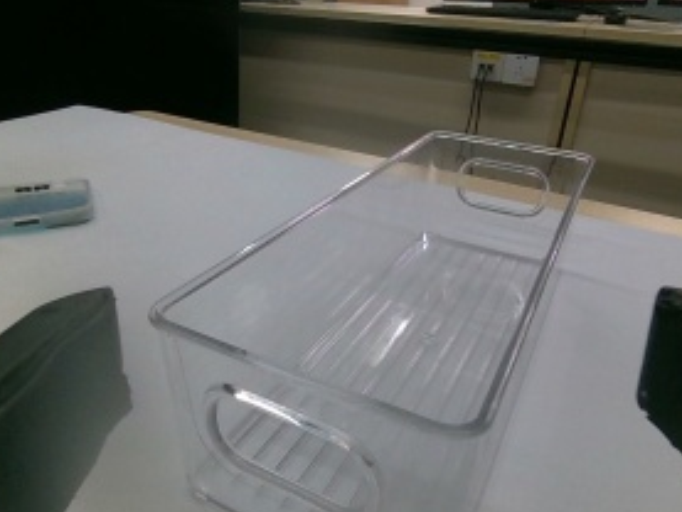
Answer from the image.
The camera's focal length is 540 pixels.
camera-nearest of the surface at <424, 195> and the surface at <397, 84>: the surface at <424, 195>
camera-nearest of the surface at <437, 493> and the surface at <601, 102>: the surface at <437, 493>
camera-nearest of the surface at <451, 427> and the surface at <119, 195>: the surface at <451, 427>
depth to the surface at <316, 432>: 136 mm
3D dist the surface at <424, 195> to the surface at <437, 493>: 247 mm
